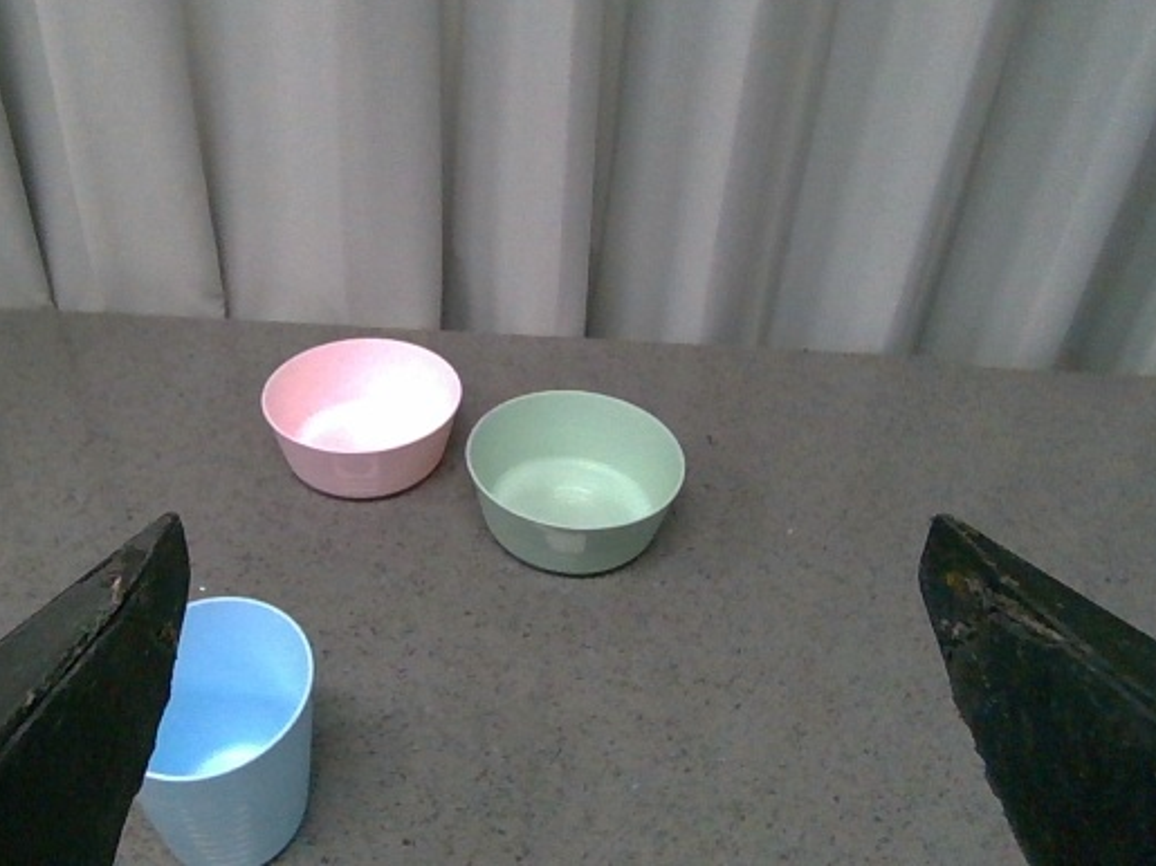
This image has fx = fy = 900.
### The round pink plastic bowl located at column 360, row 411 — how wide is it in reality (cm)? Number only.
11.3

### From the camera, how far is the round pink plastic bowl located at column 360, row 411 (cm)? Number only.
59.2

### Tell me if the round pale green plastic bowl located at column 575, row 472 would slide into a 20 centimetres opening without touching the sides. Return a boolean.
true

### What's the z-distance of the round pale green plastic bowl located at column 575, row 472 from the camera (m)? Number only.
0.537

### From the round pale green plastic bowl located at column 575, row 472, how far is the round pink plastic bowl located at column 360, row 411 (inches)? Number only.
5.9

